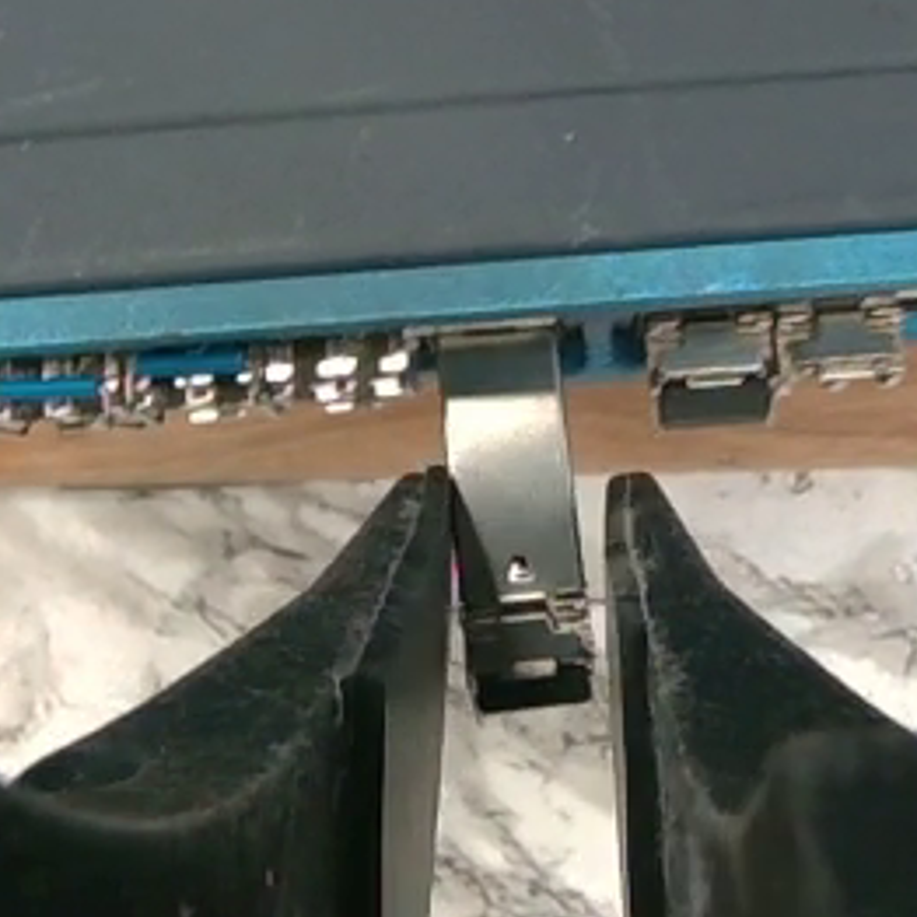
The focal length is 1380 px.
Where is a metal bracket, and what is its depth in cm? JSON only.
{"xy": [526, 624], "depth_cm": 14.4}
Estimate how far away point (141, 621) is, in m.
0.43
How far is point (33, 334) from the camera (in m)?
0.13
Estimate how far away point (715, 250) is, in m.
0.13
